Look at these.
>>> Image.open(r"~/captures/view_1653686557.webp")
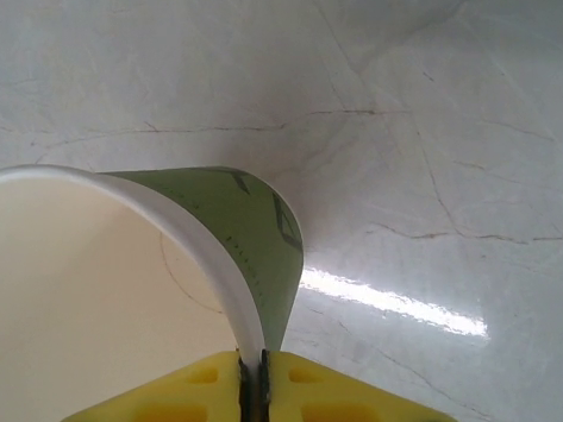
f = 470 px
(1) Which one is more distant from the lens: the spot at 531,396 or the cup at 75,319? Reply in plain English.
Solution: That's the spot at 531,396.
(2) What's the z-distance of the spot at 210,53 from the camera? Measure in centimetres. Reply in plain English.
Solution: Approximately 19.2 cm.
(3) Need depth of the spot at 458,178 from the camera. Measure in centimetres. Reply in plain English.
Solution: 18.0 cm.
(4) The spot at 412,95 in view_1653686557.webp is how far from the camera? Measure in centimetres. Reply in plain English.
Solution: Estimated at 17.5 cm.
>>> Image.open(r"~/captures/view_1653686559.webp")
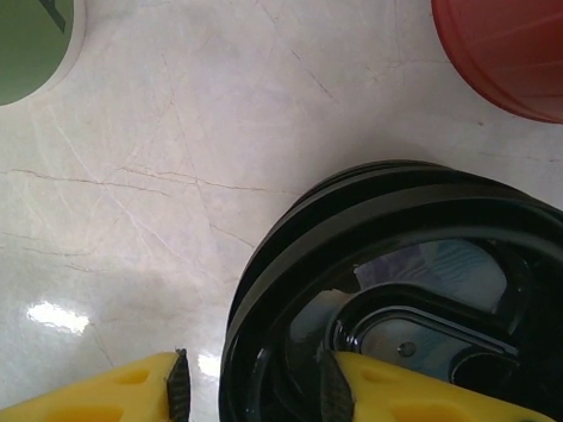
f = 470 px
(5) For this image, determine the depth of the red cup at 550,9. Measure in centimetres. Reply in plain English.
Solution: Around 8.9 cm.
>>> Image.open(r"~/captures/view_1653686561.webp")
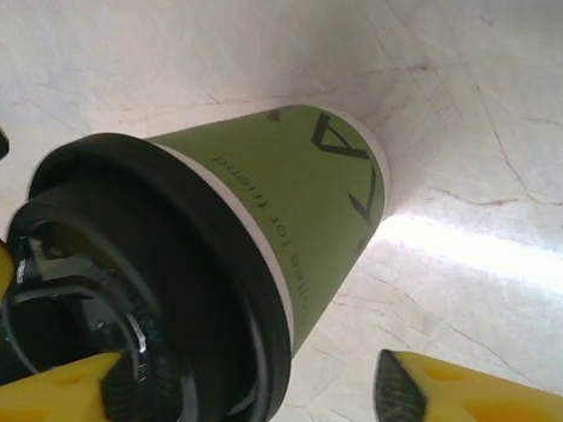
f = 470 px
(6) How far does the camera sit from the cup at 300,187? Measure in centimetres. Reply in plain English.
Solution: About 12.7 cm.
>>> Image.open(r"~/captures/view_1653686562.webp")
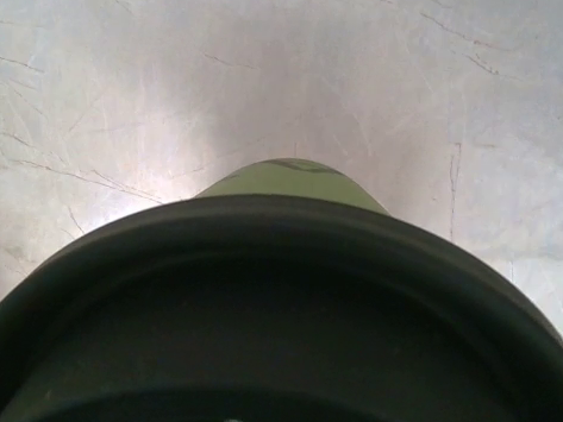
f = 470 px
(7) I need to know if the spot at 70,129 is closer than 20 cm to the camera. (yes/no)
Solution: yes
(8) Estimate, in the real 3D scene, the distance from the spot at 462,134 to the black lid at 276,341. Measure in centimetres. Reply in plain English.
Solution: Straight line: 12.5 cm.
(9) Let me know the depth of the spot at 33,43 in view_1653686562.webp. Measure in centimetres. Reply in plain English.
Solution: Maybe 14.8 cm.
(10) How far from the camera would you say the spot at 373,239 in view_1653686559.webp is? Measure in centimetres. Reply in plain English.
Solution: Roughly 8.7 cm from the viewpoint.
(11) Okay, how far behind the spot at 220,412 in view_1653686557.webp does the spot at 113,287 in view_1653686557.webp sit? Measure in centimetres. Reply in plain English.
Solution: I'd say 9.0 cm.
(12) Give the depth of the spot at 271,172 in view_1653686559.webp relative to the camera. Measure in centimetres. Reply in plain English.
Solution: 16.8 cm or so.
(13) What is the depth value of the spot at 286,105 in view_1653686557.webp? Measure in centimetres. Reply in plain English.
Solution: Estimated at 18.9 cm.
